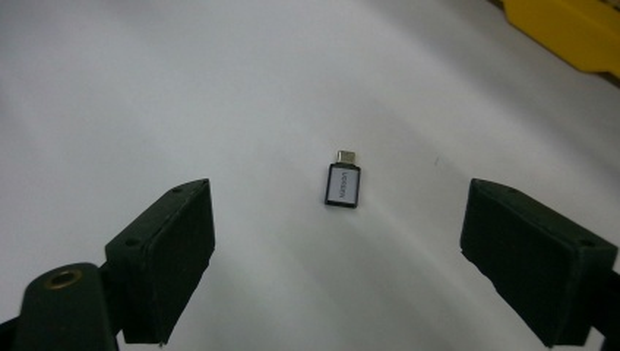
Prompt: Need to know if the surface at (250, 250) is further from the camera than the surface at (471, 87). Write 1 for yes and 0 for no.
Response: 0

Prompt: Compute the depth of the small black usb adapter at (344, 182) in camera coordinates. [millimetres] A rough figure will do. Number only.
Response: 142

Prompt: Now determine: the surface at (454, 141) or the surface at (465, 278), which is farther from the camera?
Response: surface at (454, 141)

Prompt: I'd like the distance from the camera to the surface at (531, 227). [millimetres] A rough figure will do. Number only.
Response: 72

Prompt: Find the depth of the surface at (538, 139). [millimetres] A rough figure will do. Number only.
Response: 154

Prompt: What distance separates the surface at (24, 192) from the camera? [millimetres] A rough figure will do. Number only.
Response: 147

